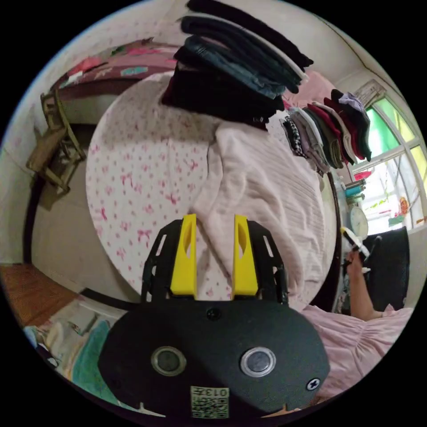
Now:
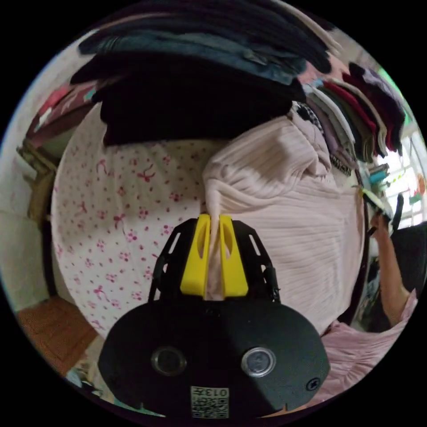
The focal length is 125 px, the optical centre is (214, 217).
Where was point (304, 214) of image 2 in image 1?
[277, 175]
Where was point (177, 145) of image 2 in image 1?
[205, 116]
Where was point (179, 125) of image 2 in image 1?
[211, 106]
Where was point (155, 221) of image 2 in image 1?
[189, 144]
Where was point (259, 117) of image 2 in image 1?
[254, 114]
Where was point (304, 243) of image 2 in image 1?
[278, 191]
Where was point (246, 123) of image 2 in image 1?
[246, 116]
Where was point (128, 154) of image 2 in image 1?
[176, 111]
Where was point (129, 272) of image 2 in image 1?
[162, 165]
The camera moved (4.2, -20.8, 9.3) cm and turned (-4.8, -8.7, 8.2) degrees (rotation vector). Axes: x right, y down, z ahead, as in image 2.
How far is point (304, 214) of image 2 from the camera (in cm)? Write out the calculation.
Match in image 1: (277, 175)
Lens distortion: too large to triangulate
Estimated depth ≈ 25.3 cm
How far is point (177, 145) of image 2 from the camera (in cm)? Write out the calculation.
Match in image 1: (205, 116)
Lens distortion: too large to triangulate
Estimated depth ≈ 21.1 cm
